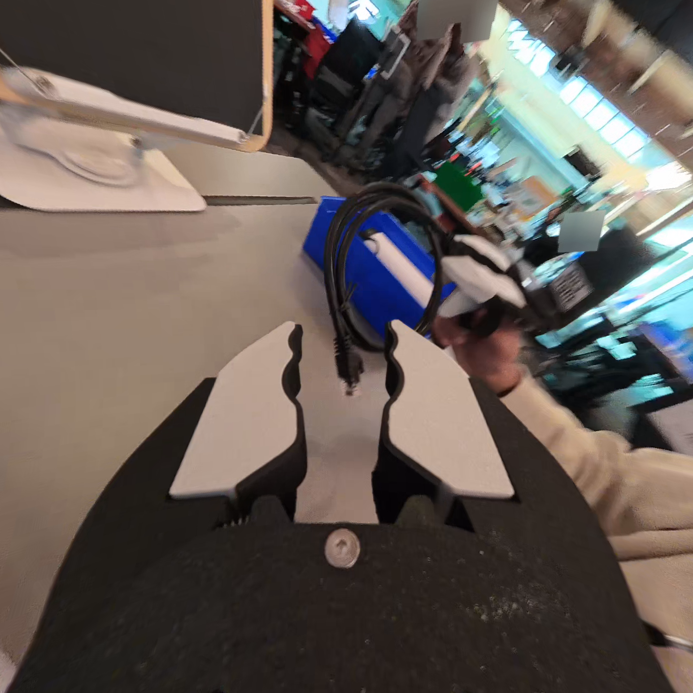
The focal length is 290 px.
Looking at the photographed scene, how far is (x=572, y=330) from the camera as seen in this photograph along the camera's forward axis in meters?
3.710

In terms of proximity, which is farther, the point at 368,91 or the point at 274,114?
the point at 274,114

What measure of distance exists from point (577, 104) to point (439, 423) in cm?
726.1

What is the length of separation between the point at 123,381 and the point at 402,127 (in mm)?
2200

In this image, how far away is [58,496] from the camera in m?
0.196

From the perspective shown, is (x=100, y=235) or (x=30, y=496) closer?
(x=30, y=496)

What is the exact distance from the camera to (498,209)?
2605mm

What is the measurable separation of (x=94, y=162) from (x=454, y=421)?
51.8 centimetres

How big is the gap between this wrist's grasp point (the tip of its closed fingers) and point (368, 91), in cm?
355.2

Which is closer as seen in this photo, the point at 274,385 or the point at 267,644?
the point at 267,644

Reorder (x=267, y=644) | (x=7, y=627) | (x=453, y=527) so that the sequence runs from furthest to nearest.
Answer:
(x=7, y=627)
(x=453, y=527)
(x=267, y=644)

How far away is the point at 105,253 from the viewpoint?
319 mm

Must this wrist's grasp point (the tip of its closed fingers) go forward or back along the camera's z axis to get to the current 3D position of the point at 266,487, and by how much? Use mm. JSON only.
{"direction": "back", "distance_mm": 77}

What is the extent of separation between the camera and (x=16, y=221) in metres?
0.284

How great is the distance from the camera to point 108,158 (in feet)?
1.267

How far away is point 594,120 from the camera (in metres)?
4.789

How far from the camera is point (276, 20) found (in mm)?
2776

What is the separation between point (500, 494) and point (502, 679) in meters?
0.029

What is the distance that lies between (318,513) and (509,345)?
26.1cm

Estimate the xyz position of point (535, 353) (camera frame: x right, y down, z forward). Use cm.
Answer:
(211.0, 7.5, 324.6)

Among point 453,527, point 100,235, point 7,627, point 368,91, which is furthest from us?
point 368,91

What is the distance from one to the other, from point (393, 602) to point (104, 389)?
29.3 cm

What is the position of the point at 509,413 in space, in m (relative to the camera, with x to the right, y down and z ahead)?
(0.045, 0.018, 0.080)

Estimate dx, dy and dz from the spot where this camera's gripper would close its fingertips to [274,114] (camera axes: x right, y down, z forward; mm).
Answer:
(-735, -2362, 2831)

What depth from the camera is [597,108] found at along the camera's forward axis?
186.11 inches

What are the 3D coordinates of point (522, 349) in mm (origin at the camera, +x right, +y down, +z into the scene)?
(1902, 37, 3136)

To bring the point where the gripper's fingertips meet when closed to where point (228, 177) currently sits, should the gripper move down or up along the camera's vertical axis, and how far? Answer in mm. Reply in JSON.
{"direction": "up", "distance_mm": 309}
